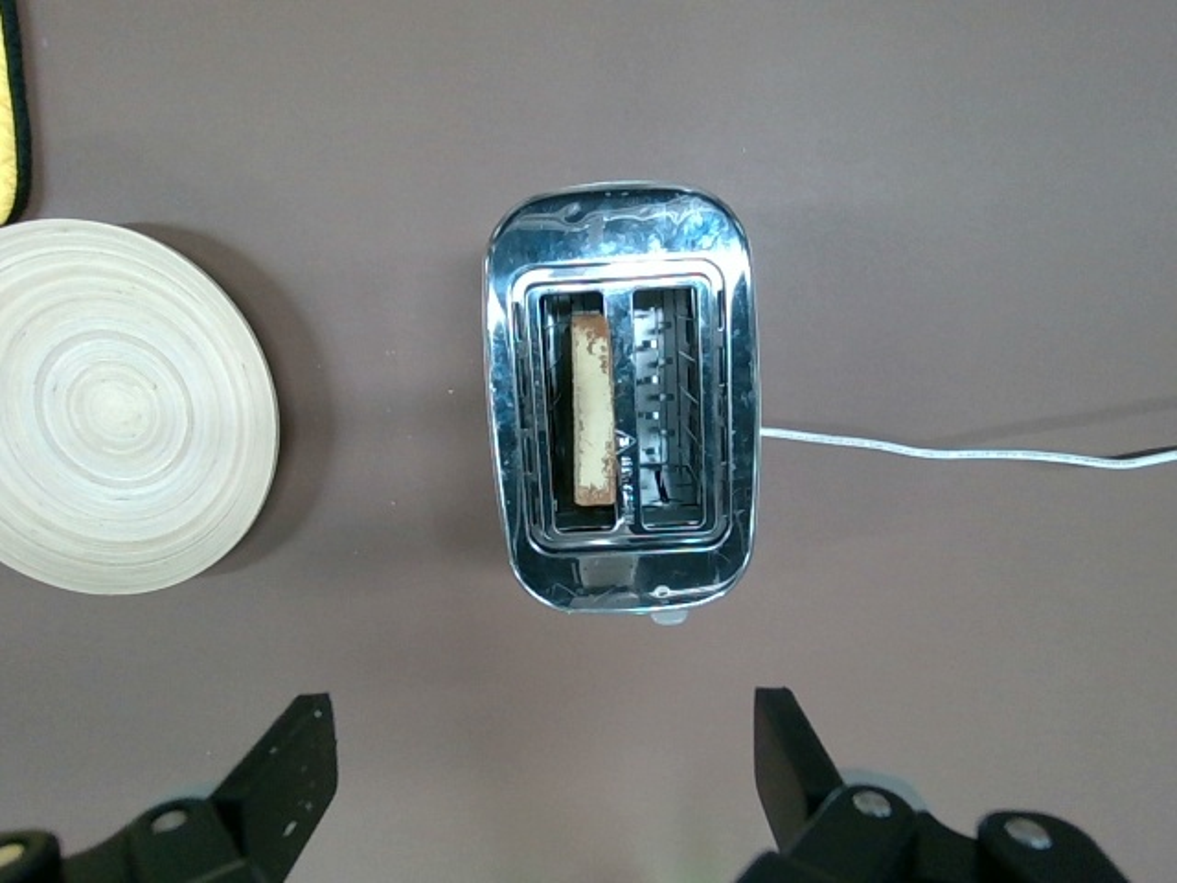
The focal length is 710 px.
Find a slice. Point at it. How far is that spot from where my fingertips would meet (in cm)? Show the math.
Where the fingertips would meet: pixel (545, 703), depth: about 16.4 cm
Slice: pixel (589, 409), depth: about 38.2 cm
Forward = object depth - fingertip depth = 38.2 - 16.4 = 21.8 cm
Right of the fingertips: about 0.9 cm
Down from the fingertips: about -7.9 cm
Straight-line distance = sqrt(forward^2 + right^2 + down^2) = sqrt(21.8^2 + 0.9^2 + (-7.9)^2) = 23.2 cm
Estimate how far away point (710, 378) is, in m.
0.411
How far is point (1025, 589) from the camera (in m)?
0.610
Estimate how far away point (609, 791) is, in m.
0.661
